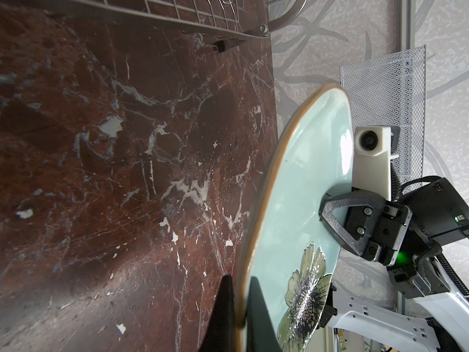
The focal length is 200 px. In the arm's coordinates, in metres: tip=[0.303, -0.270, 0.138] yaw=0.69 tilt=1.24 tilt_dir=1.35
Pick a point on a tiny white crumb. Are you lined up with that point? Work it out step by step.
Tiny white crumb: at (25, 214)
Where the gripper would land, going straight down: (83, 262)
Gap right in the picture: about -0.034 m
Gap up in the picture: about 0.034 m
Picture right, in the arm's axes = (cos(yaw), sin(yaw)) = (cos(0.69), sin(0.69)) = (0.771, 0.637)
Picture up, in the arm's axes = (-sin(yaw), cos(yaw)) = (-0.637, 0.771)
Move = gap right * picture right + gap up * picture up = -0.034 * (0.771, 0.637) + 0.034 * (-0.637, 0.771) = (-0.048, 0.005) m
Goal = tip + move = (0.303, -0.270) + (-0.048, 0.005) = (0.255, -0.265) m
Length of the move = sqrt((-0.048)^2 + 0.005^2) = 0.048 m
Lined up (within 0.02 m)? 0.048 >= 0.02, so no
